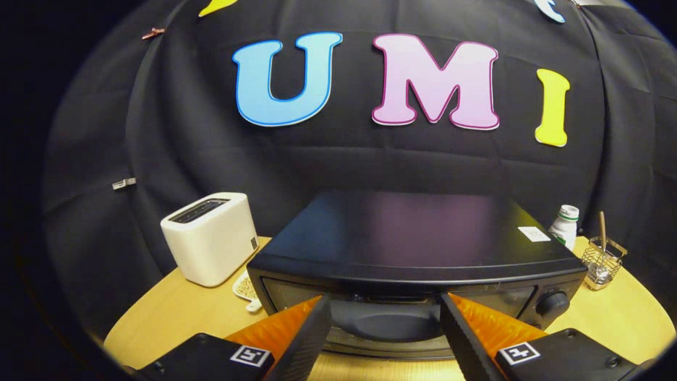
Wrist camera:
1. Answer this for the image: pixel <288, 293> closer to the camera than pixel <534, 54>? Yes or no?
yes
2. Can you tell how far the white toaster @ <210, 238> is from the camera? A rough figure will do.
41 centimeters
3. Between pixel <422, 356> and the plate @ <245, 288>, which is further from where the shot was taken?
the plate @ <245, 288>
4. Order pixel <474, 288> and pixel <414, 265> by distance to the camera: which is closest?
pixel <474, 288>
